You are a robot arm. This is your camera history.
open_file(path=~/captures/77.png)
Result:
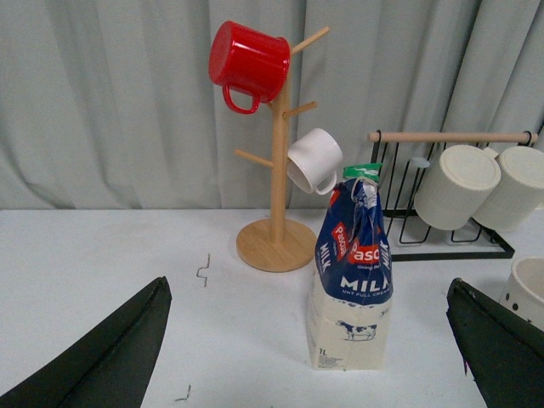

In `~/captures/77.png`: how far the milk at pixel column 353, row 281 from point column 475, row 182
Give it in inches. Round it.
Approximately 9 in
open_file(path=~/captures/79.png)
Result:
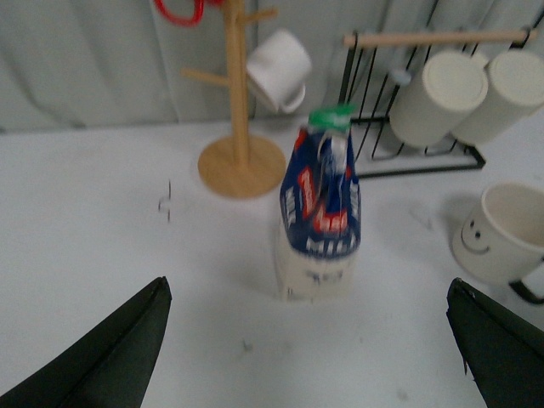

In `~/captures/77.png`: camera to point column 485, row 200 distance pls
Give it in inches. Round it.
Approximately 18 in
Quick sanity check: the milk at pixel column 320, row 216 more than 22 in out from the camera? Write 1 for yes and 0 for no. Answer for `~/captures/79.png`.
0
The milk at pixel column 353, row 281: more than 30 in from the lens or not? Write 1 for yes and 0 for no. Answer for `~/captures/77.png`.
0
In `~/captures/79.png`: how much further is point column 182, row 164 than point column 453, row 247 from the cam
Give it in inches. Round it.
Approximately 3 in
